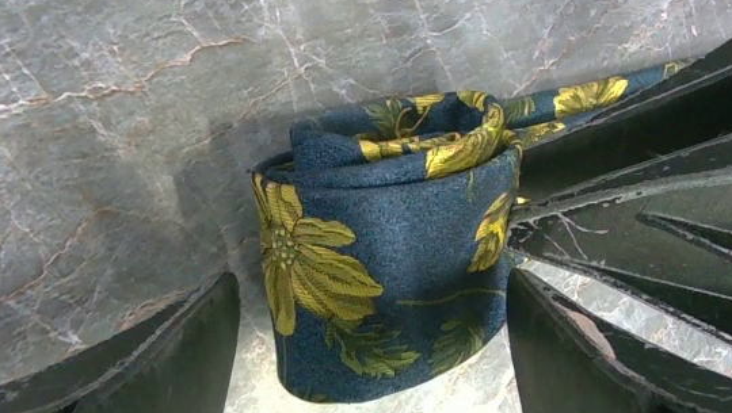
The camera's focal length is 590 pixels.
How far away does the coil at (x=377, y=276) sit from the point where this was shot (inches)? 4.9 in
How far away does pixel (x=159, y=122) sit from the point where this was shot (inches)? 5.7 in
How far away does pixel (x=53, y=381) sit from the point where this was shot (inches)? 3.2 in
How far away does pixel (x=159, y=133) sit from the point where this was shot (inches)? 5.7 in
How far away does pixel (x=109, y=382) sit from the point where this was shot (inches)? 3.2 in
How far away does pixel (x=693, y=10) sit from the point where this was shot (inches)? 10.2 in
